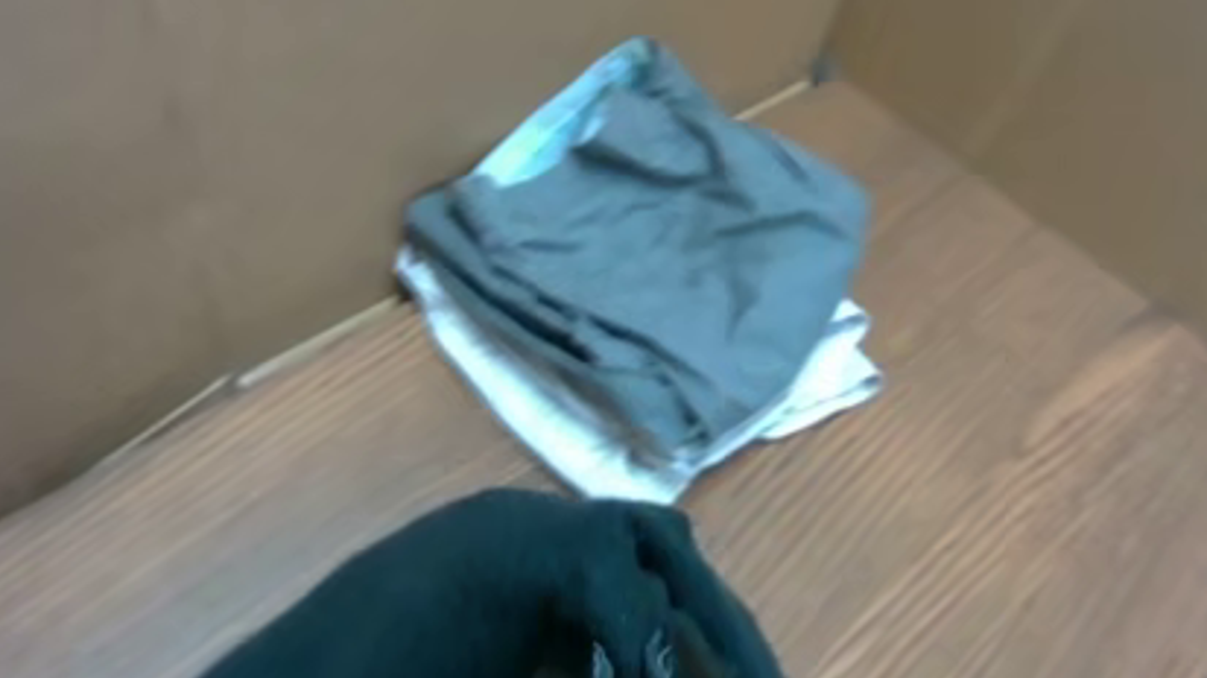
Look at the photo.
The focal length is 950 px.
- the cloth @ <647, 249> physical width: 0.250 m.
